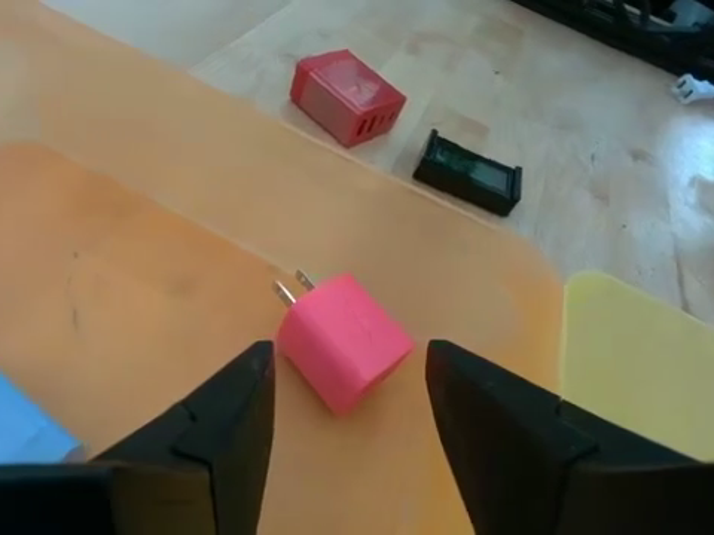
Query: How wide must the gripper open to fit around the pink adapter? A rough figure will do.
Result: Roughly 4cm
